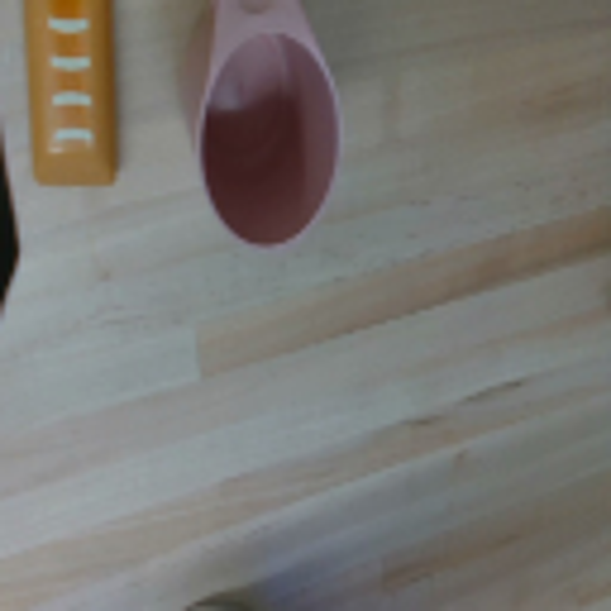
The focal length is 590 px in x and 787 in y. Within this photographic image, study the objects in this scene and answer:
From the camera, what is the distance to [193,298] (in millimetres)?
429

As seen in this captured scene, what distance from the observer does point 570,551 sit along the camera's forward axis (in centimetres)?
63.3

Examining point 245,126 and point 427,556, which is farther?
point 427,556

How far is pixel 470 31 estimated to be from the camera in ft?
1.402

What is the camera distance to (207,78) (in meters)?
0.297

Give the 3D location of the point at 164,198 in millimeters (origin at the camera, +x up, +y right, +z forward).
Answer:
(54, -96, 402)

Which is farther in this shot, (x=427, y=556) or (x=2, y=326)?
(x=427, y=556)

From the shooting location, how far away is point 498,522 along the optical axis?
589 millimetres

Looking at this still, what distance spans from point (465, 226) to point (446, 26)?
0.388 feet

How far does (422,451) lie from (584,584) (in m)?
0.272

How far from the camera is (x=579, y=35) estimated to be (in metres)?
0.454

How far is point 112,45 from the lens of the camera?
36.2 cm

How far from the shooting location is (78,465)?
44.3cm

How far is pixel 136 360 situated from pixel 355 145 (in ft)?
0.650

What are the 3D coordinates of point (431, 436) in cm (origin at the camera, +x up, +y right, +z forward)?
(-9.0, 11.3, 53.2)

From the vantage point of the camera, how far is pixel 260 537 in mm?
510

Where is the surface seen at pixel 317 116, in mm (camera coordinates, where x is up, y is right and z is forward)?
(84, 7, 354)

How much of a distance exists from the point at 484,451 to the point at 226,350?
262 mm

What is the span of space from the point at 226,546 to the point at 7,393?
0.198 meters

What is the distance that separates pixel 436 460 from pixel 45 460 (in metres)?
0.329

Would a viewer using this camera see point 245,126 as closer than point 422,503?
Yes
